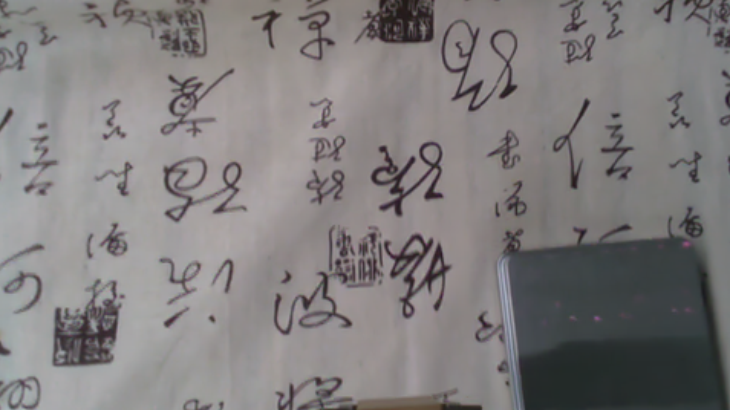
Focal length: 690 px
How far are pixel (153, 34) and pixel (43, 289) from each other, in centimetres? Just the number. 14.3
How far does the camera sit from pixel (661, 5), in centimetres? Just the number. 38.1
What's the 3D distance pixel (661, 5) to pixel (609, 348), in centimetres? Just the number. 19.3
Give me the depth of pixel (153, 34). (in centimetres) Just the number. 37.9
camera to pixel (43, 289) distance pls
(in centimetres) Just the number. 35.4
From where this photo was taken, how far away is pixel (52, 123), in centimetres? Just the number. 37.0
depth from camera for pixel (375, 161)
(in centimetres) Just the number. 36.8
